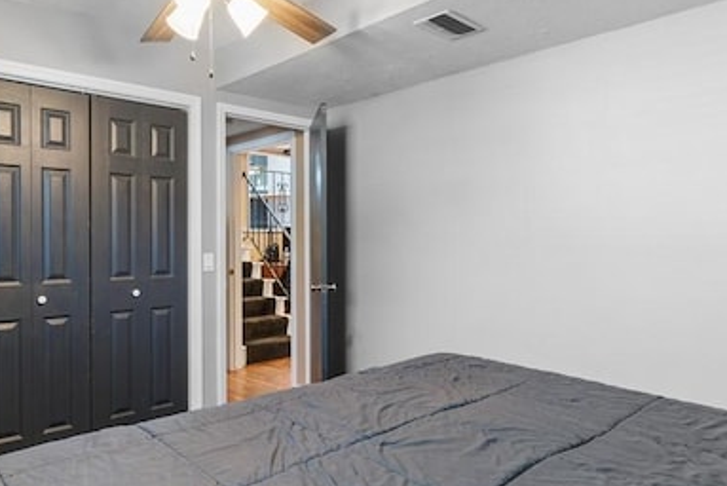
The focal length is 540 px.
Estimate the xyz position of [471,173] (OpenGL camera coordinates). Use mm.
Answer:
(617, 407, -3261)

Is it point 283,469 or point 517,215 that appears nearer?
point 283,469

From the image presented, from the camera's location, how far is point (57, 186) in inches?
106

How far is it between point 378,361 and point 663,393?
1728 millimetres

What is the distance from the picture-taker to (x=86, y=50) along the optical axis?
9.20 feet

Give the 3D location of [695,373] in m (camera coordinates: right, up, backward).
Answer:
(1.42, -0.57, -2.52)

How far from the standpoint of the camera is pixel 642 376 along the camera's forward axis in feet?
8.72

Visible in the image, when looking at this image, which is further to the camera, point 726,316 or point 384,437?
point 726,316

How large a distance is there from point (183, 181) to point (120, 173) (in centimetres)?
40

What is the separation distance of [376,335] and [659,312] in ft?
5.73

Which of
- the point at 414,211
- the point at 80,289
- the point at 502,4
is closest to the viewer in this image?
the point at 502,4

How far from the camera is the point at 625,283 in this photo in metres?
2.70

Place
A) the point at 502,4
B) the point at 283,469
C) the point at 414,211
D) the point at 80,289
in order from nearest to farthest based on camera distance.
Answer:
the point at 283,469 → the point at 502,4 → the point at 80,289 → the point at 414,211

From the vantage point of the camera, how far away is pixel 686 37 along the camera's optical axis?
8.25 feet

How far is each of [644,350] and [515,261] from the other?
75cm

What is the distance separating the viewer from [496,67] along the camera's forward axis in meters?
3.12

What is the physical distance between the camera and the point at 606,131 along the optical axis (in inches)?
109

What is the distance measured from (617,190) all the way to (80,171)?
9.00ft

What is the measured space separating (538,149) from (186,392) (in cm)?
248

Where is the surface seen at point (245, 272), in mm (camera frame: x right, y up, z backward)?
(-1484, -367, -6582)

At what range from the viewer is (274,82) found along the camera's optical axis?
3328mm

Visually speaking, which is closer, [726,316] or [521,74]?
[726,316]

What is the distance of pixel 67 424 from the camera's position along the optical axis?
9.00 feet
